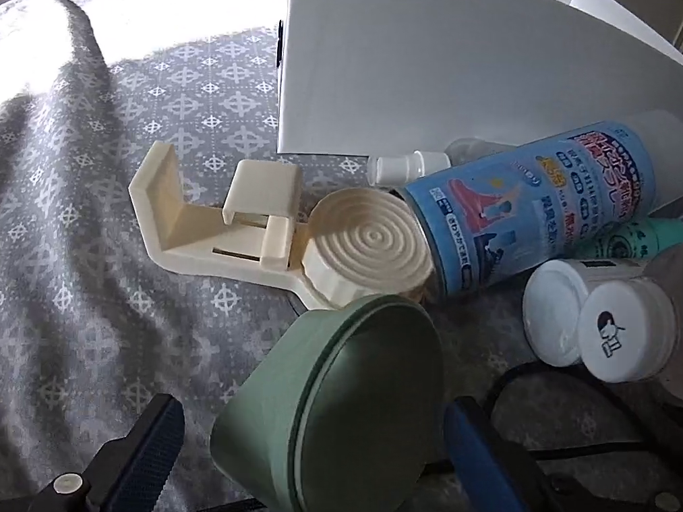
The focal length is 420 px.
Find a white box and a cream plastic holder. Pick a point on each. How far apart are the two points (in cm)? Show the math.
White box: pixel (421, 38), depth ≈ 16.5 cm
Cream plastic holder: pixel (361, 245), depth ≈ 15.9 cm
Difference across the image ≈ 10.6 cm
Depth difference = 16.5 - 15.9 = 0.6 cm
Distance = √(difference across the image² + depth difference²) = √(10.6² + 0.6²) = 10.6 cm
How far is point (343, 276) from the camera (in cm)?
15.2
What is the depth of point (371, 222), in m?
0.164
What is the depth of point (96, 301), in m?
0.164
